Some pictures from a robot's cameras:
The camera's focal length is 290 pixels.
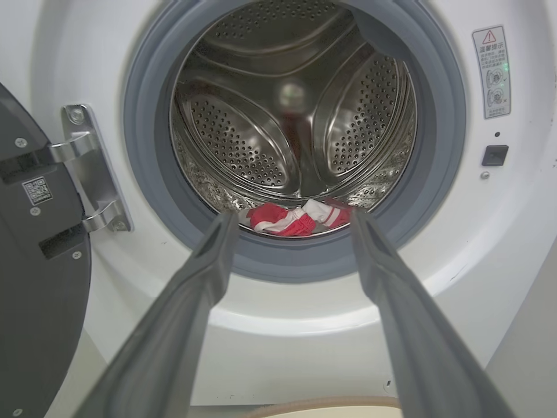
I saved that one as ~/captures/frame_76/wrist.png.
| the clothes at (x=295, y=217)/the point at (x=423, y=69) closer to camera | the point at (x=423, y=69) |
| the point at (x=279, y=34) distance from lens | 54 cm |
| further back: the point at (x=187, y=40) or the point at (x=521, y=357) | the point at (x=521, y=357) |
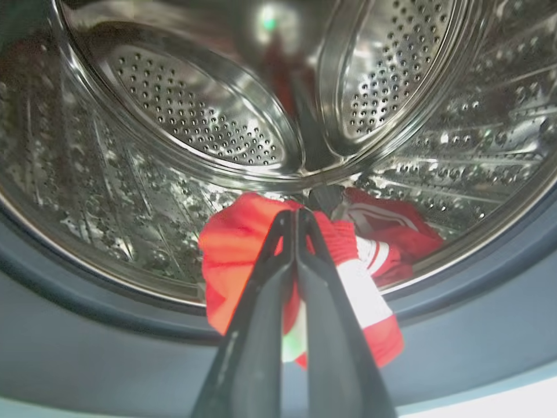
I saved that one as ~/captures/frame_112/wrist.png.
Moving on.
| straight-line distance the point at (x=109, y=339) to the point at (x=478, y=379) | 23 cm |
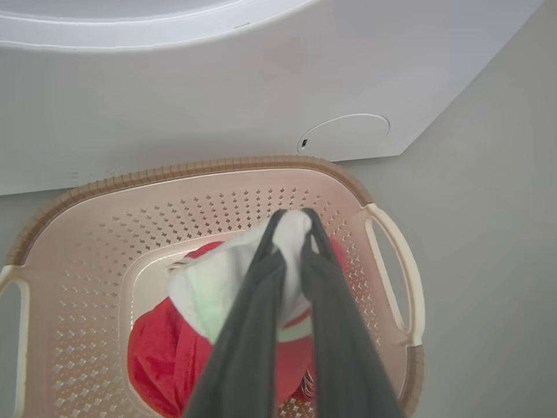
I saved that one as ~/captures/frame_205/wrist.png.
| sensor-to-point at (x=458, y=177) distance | 44 cm |
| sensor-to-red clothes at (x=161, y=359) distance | 26 cm |
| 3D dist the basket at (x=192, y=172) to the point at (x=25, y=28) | 14 cm |
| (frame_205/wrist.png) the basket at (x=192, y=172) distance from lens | 26 cm |
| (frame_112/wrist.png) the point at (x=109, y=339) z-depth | 18 cm |
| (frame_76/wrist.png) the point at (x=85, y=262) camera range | 29 cm |
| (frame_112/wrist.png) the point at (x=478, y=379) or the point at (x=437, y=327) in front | the point at (x=478, y=379) |
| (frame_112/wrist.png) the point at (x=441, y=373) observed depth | 19 cm |
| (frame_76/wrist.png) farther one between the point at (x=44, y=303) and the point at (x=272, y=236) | the point at (x=272, y=236) |
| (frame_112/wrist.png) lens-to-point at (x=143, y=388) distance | 17 cm |
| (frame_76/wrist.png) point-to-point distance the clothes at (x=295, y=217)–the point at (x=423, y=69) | 26 cm |
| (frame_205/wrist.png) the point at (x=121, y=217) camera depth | 29 cm |
